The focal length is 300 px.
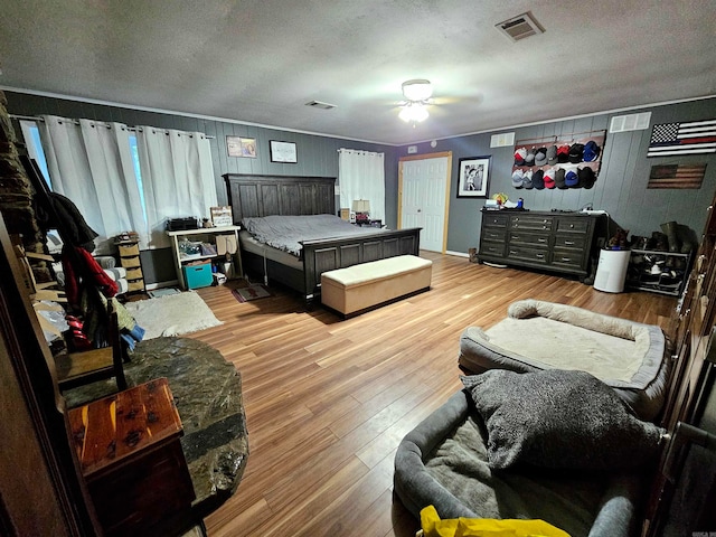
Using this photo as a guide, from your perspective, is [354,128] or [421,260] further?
[354,128]

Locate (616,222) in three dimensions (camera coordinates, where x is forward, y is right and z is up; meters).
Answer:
(4.29, 3.76, 0.67)

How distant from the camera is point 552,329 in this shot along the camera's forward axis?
249 centimetres

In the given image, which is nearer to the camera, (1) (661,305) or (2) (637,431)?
(2) (637,431)

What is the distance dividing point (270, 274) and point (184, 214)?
4.90 ft

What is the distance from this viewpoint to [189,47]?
7.20ft

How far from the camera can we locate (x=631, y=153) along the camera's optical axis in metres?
4.03

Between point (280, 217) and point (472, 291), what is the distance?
3156mm

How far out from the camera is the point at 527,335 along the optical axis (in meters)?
2.41

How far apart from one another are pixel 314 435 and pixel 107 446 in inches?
38.0

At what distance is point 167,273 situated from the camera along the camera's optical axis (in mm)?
4230

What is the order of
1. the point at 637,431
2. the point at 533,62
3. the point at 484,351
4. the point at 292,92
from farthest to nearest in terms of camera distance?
the point at 292,92 → the point at 533,62 → the point at 484,351 → the point at 637,431

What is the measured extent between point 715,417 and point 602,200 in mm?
4970

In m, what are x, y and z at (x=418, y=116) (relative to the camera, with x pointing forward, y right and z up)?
(3.34, 0.69, 1.72)

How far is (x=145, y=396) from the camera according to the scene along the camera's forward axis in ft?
4.06

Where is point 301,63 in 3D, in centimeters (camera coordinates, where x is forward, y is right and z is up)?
(247, -47, 172)

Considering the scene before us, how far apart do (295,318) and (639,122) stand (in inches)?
199

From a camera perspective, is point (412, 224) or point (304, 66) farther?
point (412, 224)

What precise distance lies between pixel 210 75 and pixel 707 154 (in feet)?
18.5

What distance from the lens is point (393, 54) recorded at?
2311 millimetres

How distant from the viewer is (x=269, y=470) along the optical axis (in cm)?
147

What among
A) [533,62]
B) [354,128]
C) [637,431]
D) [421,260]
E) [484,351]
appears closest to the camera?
[637,431]

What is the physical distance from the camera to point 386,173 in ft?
22.1
